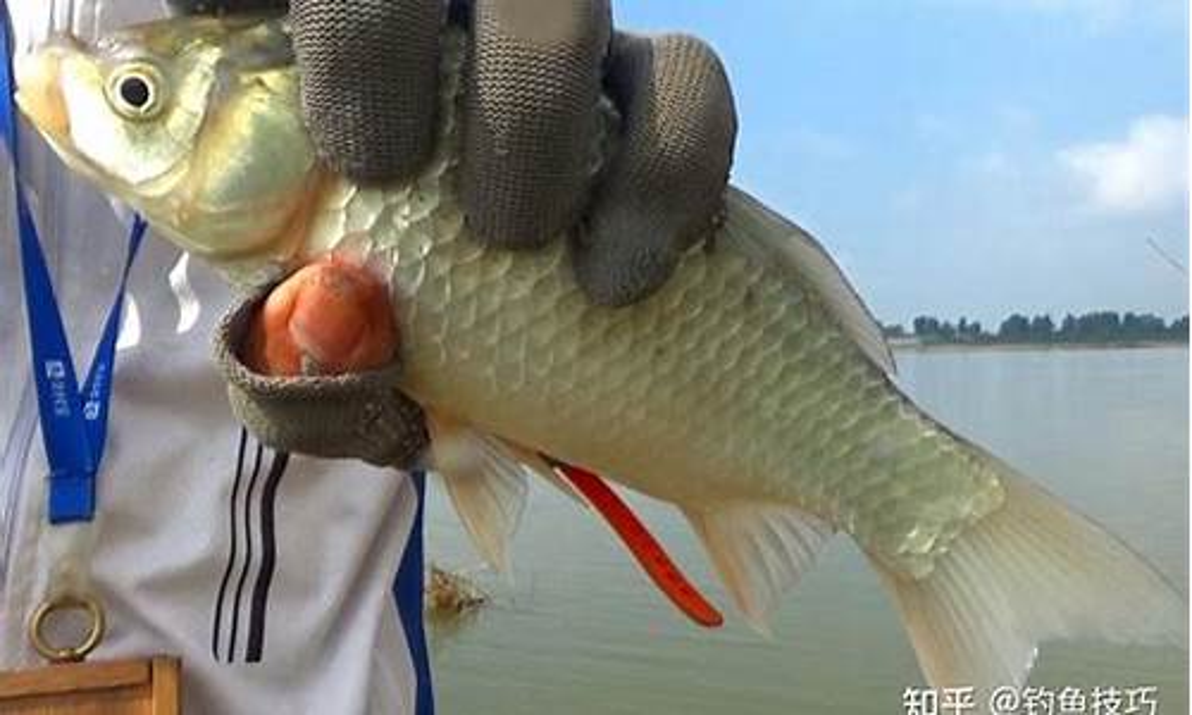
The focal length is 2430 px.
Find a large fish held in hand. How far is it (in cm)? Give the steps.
Pixel: (611, 382)
Edges: (29, 58), (1183, 639)
Apparent size = √((1183 − 29)² + (639 − 58)²) = 1292 px
Physical size ≈ 22.0 cm
Distance from the camera = focal length × physical size ÷ apparent size = 2430 × 22.0 ÷ 1292 = 41.4 cm
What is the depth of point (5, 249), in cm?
44.7
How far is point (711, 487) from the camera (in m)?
0.42
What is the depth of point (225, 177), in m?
0.40
